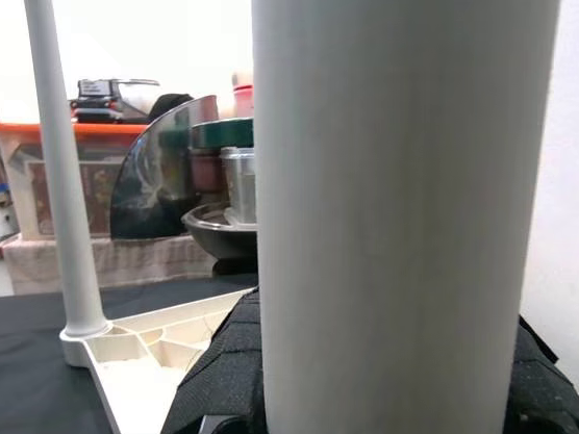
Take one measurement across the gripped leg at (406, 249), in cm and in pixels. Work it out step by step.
Physical size ≈ 4.0 cm
Edges: (258, 249), (527, 249)
Size in pixels = 527 − 258 = 269 px
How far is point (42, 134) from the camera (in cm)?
45.5
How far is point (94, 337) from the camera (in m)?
0.493
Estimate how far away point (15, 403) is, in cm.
43.8
